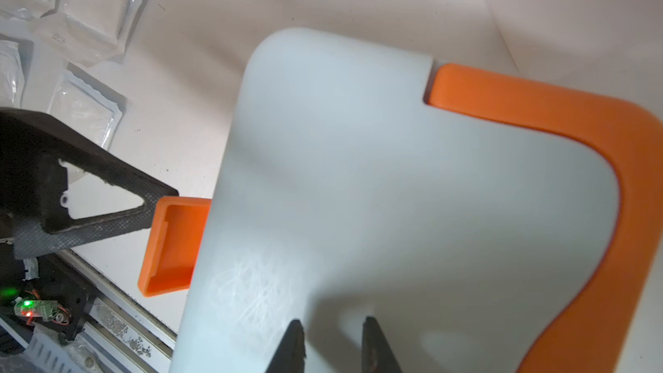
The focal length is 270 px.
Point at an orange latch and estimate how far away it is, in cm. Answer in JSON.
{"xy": [171, 244], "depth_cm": 15.3}
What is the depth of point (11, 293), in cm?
29.8
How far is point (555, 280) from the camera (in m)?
0.084
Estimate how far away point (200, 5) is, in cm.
28.0
